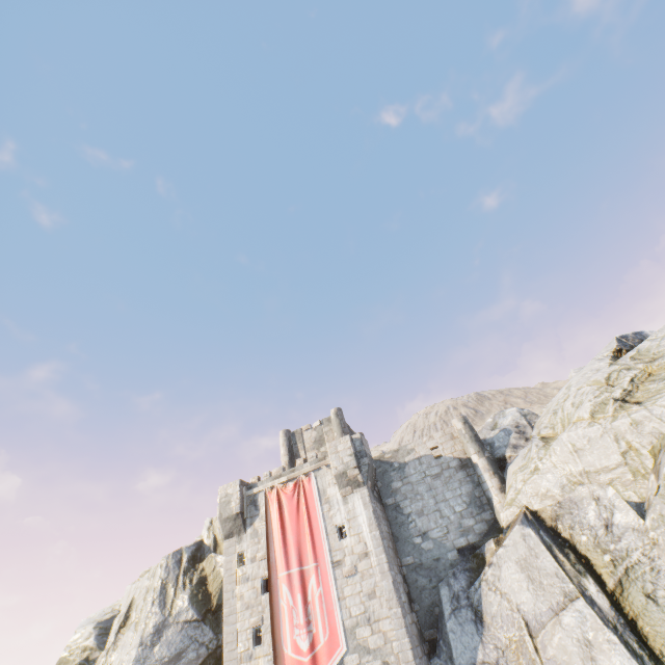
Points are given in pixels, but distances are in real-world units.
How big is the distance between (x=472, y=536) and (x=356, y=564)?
20.6ft

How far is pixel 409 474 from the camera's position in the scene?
20.3 m

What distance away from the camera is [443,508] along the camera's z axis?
1856 centimetres

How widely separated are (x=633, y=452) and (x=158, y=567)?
1065 inches

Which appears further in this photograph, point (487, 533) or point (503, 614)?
point (487, 533)

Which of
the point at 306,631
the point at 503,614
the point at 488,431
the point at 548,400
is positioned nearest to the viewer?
the point at 503,614

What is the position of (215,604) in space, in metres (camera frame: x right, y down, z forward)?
(-6.77, 15.73, 19.25)

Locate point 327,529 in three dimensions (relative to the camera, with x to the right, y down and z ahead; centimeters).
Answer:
(-24, 1031, 1741)

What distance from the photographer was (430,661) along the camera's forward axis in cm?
1526

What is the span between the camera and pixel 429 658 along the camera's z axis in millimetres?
15312

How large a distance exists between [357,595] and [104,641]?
1944cm

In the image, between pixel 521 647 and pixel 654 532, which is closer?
pixel 654 532

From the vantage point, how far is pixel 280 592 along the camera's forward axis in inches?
648

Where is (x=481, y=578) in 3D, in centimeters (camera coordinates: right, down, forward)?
(685, 1128, 1527)

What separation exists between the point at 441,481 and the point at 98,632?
25.1m

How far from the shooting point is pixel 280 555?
56.9 feet

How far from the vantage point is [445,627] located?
15.2m

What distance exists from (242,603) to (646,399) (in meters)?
20.9

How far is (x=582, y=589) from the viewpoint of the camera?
12047 millimetres

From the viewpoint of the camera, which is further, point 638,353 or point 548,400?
point 548,400

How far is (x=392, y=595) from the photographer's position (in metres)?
14.7

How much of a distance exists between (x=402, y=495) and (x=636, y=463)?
11.2 meters

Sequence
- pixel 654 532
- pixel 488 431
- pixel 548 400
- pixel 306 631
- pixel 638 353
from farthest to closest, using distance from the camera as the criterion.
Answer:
1. pixel 548 400
2. pixel 488 431
3. pixel 638 353
4. pixel 306 631
5. pixel 654 532
